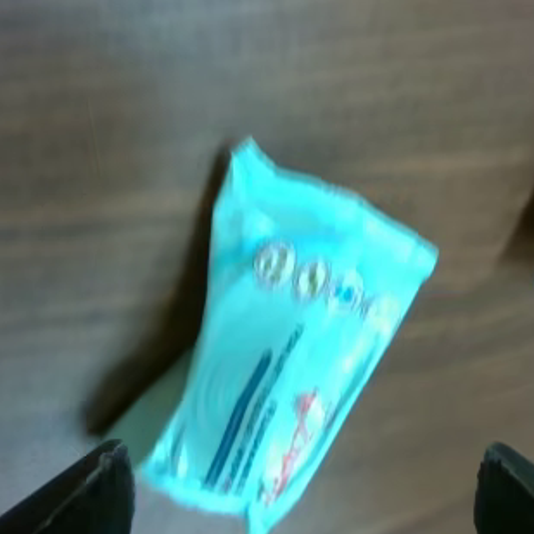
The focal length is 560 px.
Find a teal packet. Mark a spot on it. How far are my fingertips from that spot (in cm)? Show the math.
Where the fingertips would meet: at (301, 473), depth ≈ 9.5 cm
Teal packet: at (320, 268), depth ≈ 16.9 cm
Ahead = object depth − fingertip depth = 16.9 − 9.5 = 7.4 cm
Right of the fingertips ≈ 0.6 cm
Down from the fingertips ≈ -3.4 cm
Straight-line distance = √(ahead² + right² + down²) = √(7.4² + 0.6² + (-3.4)²) = 8.2 cm
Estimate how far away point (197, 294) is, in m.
0.19
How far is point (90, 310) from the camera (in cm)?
18.2
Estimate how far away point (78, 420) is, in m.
0.19
